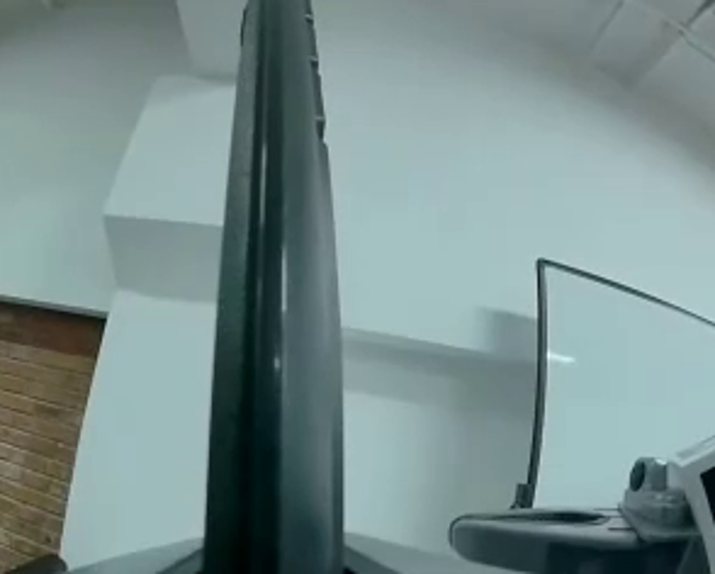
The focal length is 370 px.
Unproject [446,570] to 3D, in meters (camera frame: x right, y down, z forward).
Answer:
(0.025, 0.065, 0.073)

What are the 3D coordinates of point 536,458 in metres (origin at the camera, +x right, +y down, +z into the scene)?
(0.441, 0.382, 0.809)

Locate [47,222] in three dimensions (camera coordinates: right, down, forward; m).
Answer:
(-0.990, -0.264, 0.946)

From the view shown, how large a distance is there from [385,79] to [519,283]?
0.879 meters

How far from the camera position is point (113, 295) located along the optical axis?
2.815 ft

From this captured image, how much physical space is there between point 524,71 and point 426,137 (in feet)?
2.544

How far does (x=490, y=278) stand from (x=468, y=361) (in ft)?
0.868

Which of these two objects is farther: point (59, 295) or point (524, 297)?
point (524, 297)

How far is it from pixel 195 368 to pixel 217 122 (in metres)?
0.667

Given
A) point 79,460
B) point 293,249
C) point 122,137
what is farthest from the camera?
point 122,137

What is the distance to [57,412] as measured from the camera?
0.857 m

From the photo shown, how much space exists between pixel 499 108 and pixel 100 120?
4.983 feet

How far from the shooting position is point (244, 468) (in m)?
0.066

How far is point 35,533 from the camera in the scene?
0.689m

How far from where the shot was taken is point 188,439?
75.9cm

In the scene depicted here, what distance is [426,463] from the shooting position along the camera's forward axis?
3.384 feet

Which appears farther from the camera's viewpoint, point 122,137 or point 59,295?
point 122,137

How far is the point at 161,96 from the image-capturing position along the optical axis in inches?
37.32

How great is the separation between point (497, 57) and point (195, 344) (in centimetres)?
176.4

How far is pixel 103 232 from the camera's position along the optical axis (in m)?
0.974

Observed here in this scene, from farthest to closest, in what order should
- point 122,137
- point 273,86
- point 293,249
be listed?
point 122,137
point 273,86
point 293,249

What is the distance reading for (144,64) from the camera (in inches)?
50.42

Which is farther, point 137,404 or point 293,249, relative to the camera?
point 137,404
